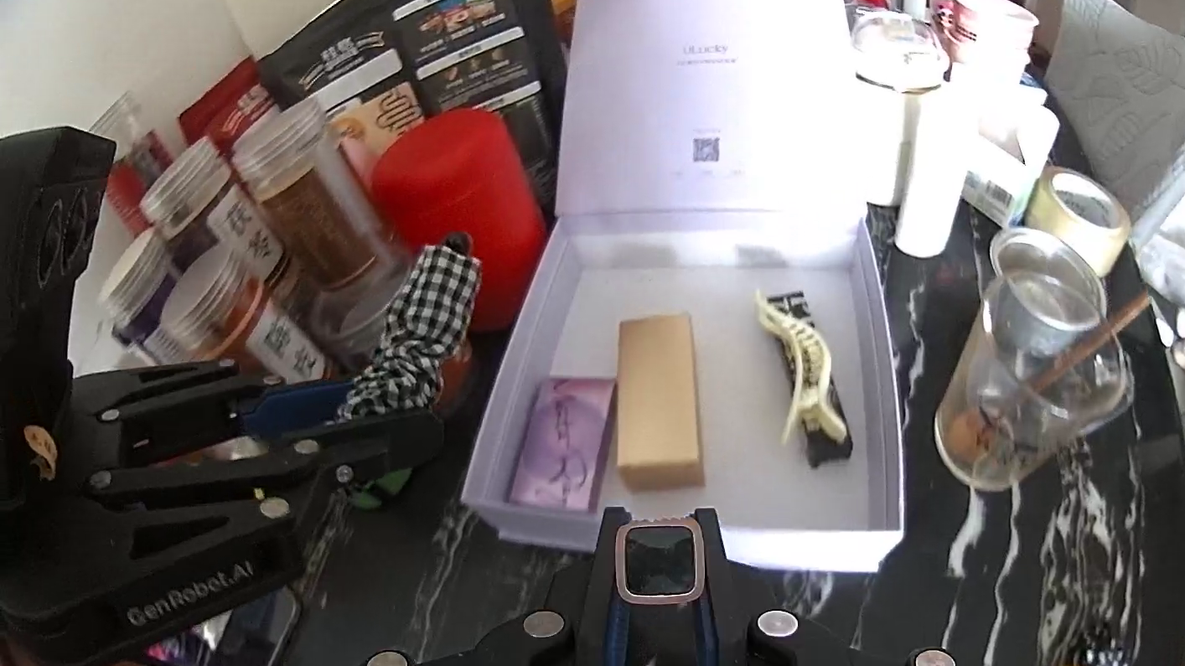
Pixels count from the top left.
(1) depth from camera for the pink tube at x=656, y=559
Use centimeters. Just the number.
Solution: 10
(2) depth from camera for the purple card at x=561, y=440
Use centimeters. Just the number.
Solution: 31
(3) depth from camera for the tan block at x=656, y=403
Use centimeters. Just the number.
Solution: 29
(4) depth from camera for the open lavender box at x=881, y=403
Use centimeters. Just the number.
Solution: 27
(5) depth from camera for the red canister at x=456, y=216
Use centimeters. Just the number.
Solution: 29
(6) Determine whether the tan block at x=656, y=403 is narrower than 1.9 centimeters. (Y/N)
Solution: N.
